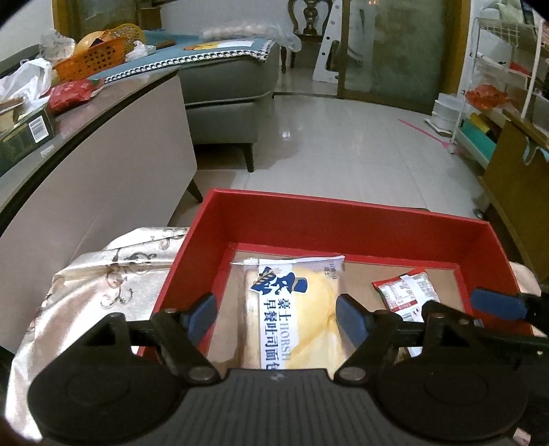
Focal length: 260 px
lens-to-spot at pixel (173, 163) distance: 52.0 centimetres
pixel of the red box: (342, 219)
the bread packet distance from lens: 19.4 centimetres
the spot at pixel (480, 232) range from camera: 20.5 centimetres
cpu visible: No
